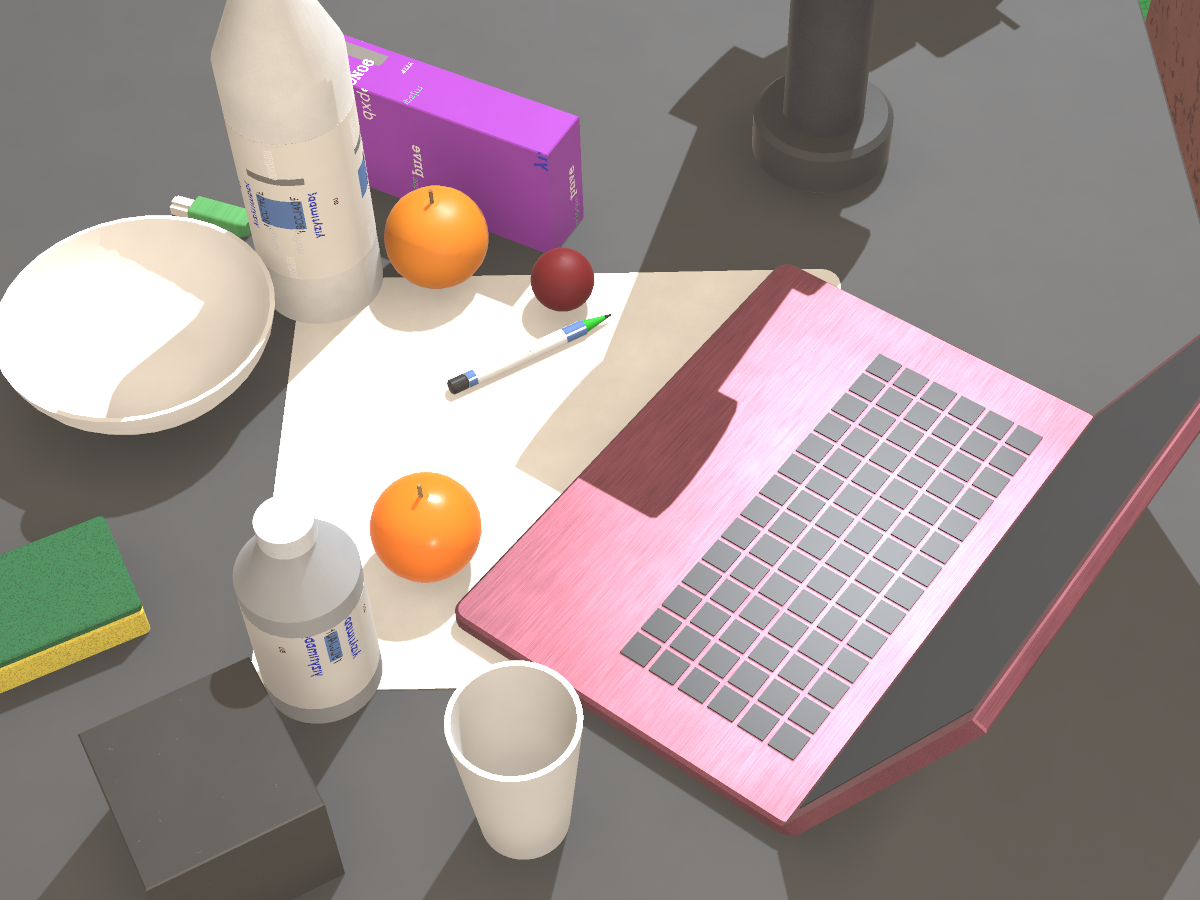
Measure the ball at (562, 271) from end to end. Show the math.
Real span ≈ 3.9 cm
Opposite edges: (562, 248), (562, 311)
Span in pixels = 311 - 248 = 63 px
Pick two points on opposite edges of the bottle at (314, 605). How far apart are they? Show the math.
Real span ≈ 6.2 cm
Opposite edges: (246, 625), (366, 590)
Span in pixels = √((366 - 246)² + (625 - 590)²) = 125 px
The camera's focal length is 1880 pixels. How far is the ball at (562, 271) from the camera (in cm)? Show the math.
Depth = focal length × real span / span in pixels = 1880 × 3.9 / 63 = 116.4 cm
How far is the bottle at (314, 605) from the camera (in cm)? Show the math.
Depth = focal length × real span / span in pixels = 1880 × 6.2 / 125 = 93.2 cm
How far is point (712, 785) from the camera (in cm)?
96.6
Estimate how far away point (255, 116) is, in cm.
105.2
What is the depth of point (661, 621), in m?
1.022
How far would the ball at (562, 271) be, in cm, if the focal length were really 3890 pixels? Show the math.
Depth = focal length × real span / span in pixels = 3890 × 3.9 / 63 = 240.8 cm
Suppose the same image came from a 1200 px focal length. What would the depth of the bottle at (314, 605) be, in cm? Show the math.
Depth = focal length × real span / span in pixels = 1200 × 6.2 / 125 = 59.5 cm
